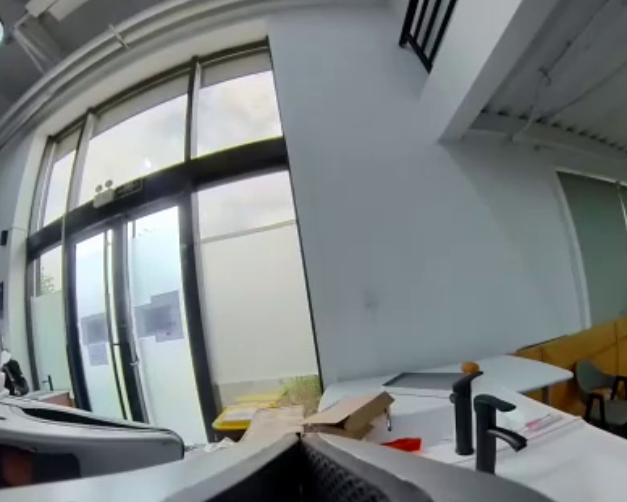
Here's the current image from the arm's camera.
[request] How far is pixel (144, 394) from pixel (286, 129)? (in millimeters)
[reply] 2627 millimeters
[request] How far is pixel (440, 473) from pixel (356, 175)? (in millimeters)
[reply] 1905 millimeters
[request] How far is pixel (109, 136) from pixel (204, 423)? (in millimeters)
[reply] 3442 millimeters
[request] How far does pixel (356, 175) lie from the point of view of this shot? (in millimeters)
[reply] Around 1825 millimeters.
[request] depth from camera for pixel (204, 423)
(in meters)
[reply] Close to 1.566 meters.
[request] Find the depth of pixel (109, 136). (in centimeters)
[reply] About 244.1 centimeters.
